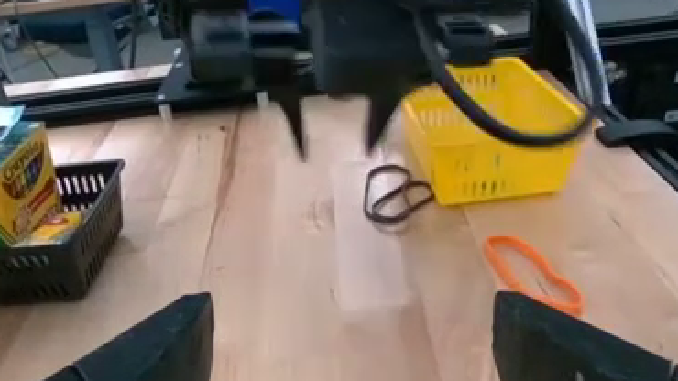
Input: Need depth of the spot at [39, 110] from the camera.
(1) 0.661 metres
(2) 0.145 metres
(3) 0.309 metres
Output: 1
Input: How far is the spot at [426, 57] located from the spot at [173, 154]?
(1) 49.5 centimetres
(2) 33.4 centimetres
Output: 2
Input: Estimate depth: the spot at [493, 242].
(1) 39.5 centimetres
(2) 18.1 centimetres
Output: 1
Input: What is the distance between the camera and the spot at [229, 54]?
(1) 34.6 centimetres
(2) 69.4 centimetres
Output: 1
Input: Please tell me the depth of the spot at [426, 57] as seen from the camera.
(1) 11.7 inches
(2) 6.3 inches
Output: 1
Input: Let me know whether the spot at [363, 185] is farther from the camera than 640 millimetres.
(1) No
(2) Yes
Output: 1
